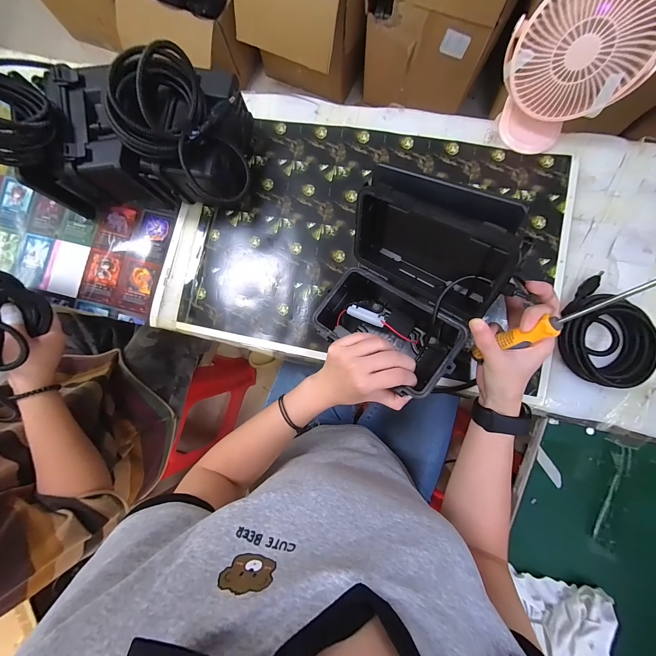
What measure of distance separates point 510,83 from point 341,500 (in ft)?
1.911

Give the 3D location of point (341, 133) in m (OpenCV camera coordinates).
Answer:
(0.023, -0.328, 0.472)

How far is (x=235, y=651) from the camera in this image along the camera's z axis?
0.153 m

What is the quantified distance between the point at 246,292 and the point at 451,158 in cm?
39.9

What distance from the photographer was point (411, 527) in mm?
247

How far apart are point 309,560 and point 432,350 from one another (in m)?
0.282

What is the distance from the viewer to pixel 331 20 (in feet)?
2.968

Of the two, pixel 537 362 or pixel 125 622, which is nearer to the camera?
pixel 125 622

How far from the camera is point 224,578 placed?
0.611ft

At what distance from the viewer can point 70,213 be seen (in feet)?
1.592

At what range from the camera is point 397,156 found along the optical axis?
45.9cm

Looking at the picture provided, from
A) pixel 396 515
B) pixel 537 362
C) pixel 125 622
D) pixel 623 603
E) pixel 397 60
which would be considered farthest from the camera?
pixel 397 60

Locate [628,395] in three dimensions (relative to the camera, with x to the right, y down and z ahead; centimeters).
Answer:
(42.1, 9.4, 39.2)

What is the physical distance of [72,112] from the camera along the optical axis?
0.394 meters

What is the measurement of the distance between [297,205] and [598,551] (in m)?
0.666

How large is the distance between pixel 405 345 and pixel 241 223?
336 millimetres

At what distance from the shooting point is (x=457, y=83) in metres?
0.998

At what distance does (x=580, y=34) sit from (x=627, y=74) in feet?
0.267

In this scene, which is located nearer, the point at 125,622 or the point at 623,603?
the point at 125,622

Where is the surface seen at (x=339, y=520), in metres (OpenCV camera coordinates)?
(0.010, 0.161, 0.236)

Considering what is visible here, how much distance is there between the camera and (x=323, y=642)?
154mm

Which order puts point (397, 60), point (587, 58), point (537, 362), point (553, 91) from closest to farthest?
1. point (537, 362)
2. point (587, 58)
3. point (553, 91)
4. point (397, 60)
